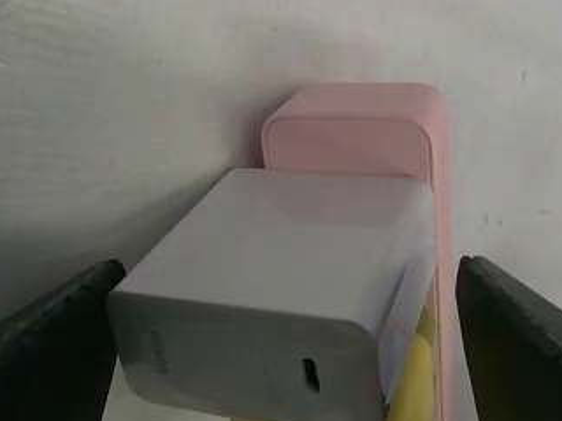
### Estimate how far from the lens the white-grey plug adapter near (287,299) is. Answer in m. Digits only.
0.124

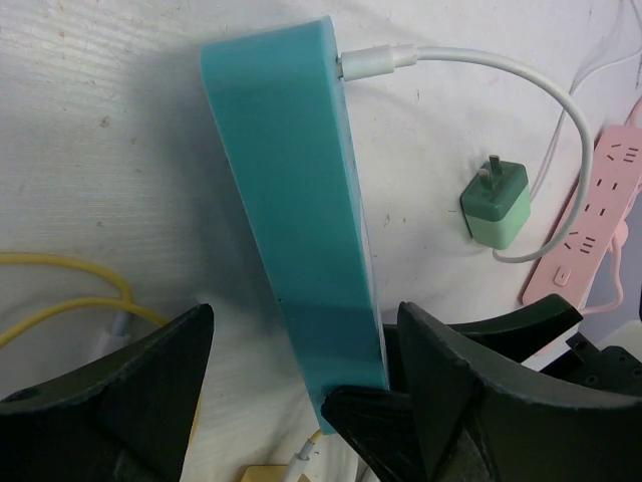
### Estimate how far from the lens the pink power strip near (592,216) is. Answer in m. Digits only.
0.360

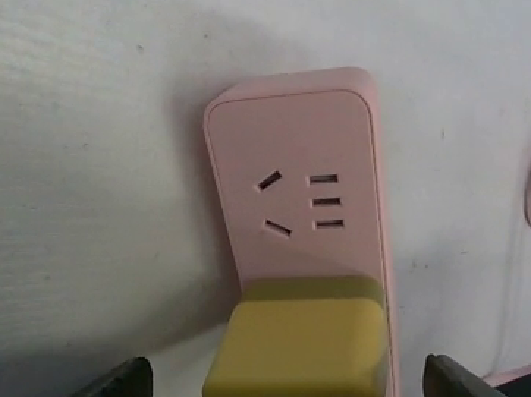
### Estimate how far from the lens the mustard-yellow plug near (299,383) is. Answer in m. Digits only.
0.127

